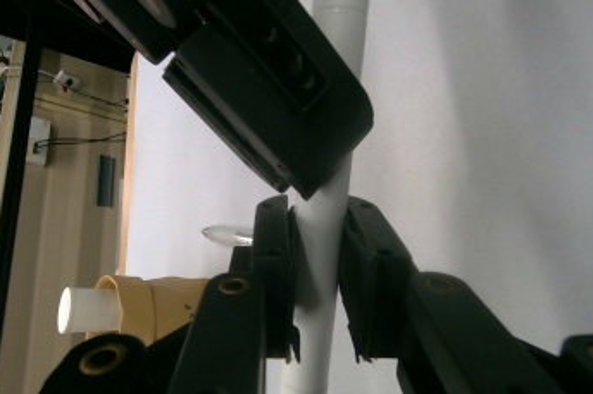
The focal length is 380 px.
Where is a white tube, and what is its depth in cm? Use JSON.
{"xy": [87, 305], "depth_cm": 20.3}
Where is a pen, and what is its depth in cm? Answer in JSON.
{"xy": [235, 236], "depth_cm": 24.4}
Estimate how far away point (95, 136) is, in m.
1.52
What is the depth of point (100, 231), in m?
1.44
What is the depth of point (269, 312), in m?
0.08
